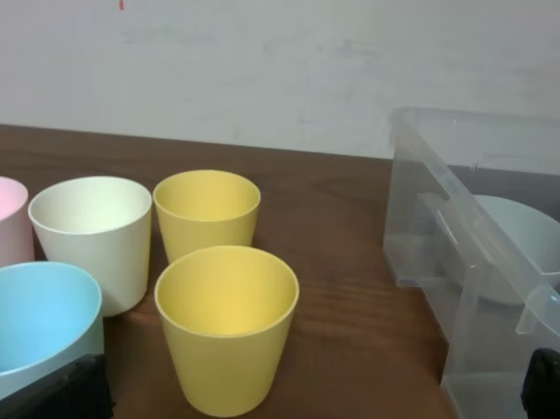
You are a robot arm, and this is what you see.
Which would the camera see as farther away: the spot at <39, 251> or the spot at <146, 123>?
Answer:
the spot at <146, 123>
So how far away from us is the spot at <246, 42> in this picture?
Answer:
approx. 54.0 centimeters
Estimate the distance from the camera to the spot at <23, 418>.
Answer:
approx. 7.0 centimeters
